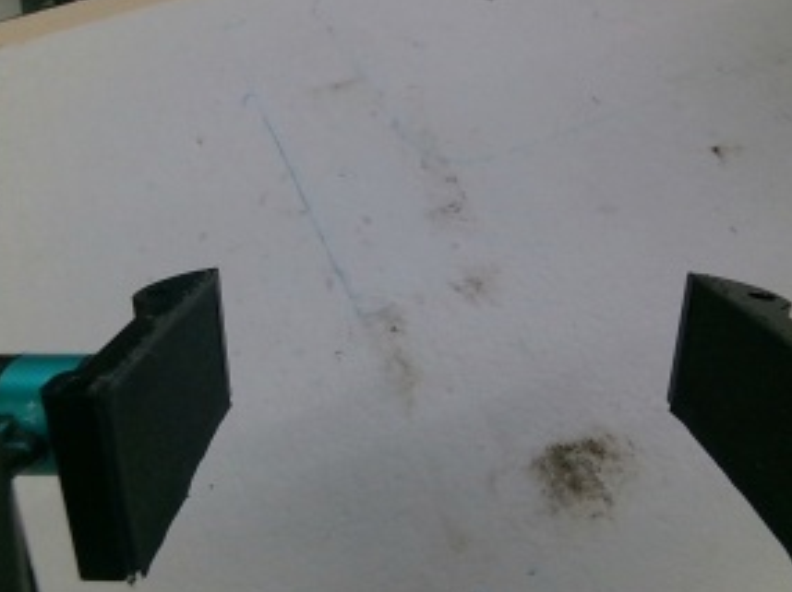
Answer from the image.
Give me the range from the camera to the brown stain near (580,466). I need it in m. 0.182 m.
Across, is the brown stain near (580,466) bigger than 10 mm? Yes.
